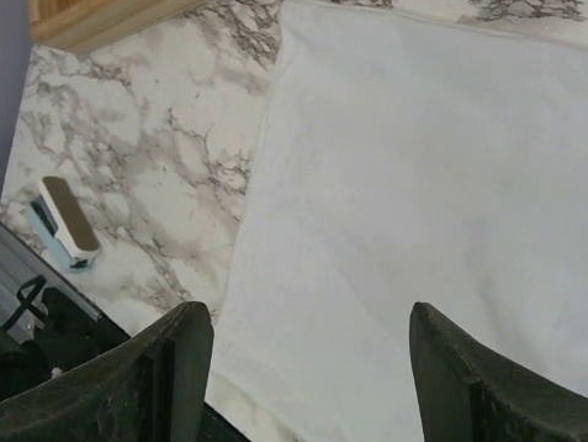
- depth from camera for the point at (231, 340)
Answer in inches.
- 17.7 inches
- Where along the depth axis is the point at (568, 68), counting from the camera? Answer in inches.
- 11.8 inches
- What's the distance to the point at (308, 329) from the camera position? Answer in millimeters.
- 403 millimeters
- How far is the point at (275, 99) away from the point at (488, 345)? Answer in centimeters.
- 23.7 centimeters
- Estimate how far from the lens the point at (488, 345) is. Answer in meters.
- 0.326 meters
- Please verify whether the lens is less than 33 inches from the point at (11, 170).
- yep
